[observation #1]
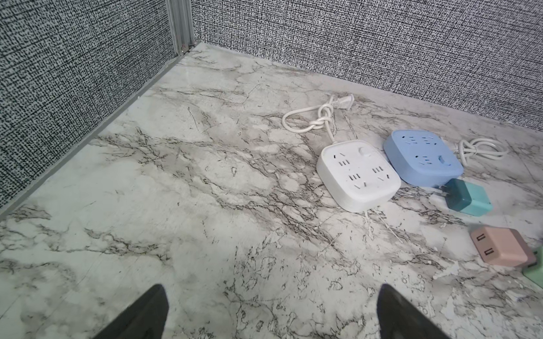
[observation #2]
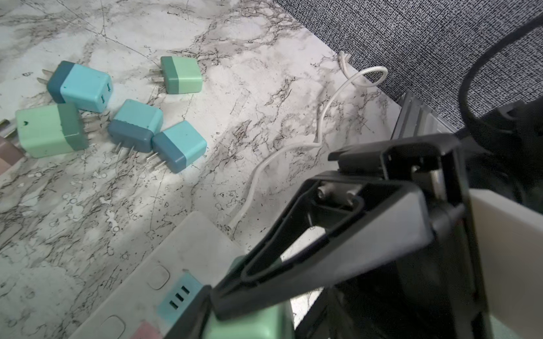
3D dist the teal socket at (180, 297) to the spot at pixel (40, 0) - 397mm.
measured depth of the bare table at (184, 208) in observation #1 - 272mm.
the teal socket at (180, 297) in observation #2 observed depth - 182mm.
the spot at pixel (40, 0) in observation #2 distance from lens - 289mm.
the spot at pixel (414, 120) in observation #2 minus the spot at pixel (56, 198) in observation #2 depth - 276mm.
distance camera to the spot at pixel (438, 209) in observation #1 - 326mm.
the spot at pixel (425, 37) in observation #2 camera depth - 453mm.
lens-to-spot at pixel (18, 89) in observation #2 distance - 234mm.
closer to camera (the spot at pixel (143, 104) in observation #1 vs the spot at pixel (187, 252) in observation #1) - The spot at pixel (187, 252) in observation #1.
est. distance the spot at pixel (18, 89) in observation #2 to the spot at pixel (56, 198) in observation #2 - 128mm.
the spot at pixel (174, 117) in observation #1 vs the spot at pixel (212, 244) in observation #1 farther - The spot at pixel (174, 117) in observation #1.
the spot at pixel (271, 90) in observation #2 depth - 370mm.
